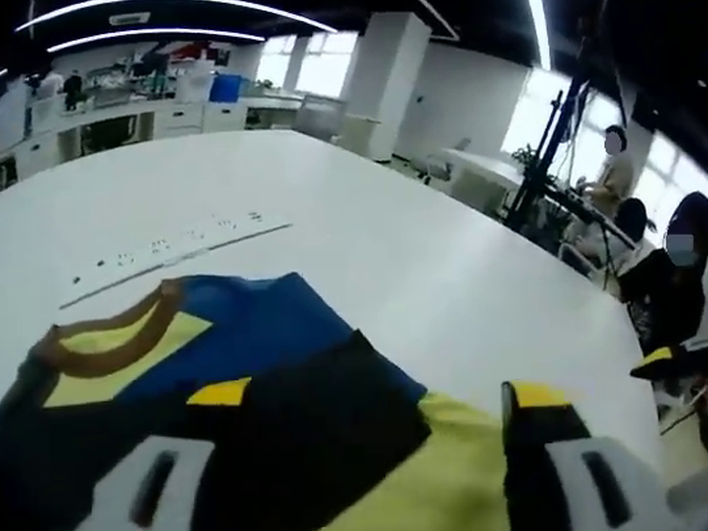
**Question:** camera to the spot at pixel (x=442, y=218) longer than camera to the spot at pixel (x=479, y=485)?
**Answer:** yes

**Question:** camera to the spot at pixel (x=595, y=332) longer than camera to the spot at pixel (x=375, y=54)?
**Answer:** no

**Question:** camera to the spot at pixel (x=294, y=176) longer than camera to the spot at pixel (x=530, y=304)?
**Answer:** yes

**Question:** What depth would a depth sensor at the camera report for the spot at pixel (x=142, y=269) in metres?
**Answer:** 0.211 meters

